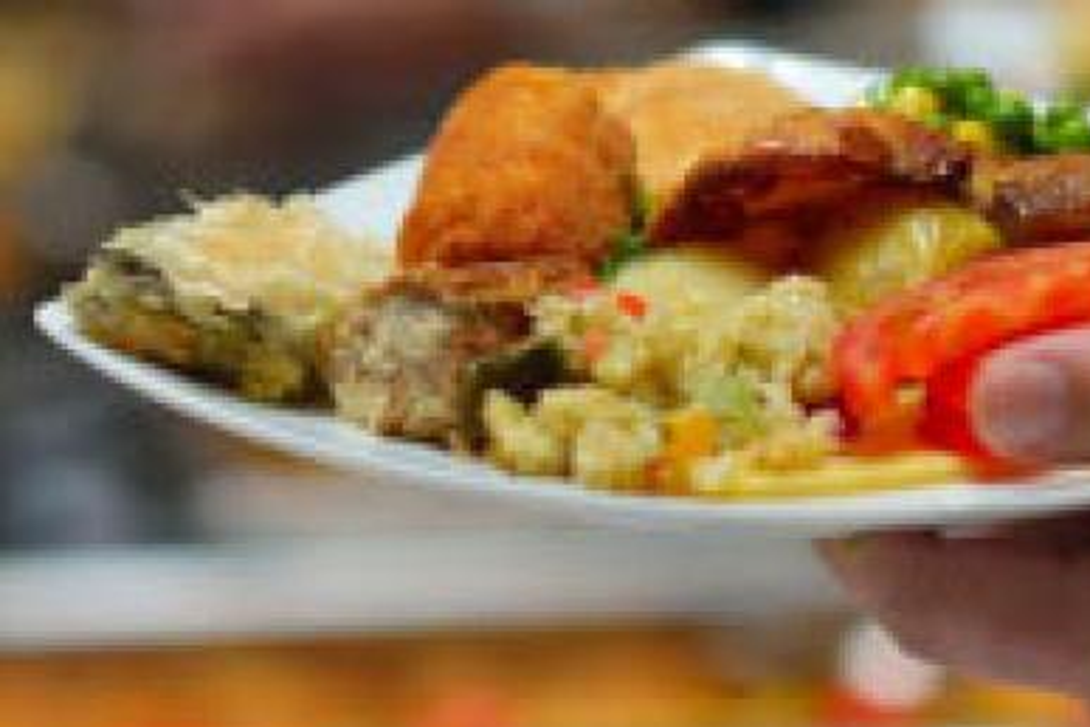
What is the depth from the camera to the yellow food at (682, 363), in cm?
95.1
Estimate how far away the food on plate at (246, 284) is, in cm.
97.5
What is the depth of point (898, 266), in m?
0.982
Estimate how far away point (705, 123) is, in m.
1.062
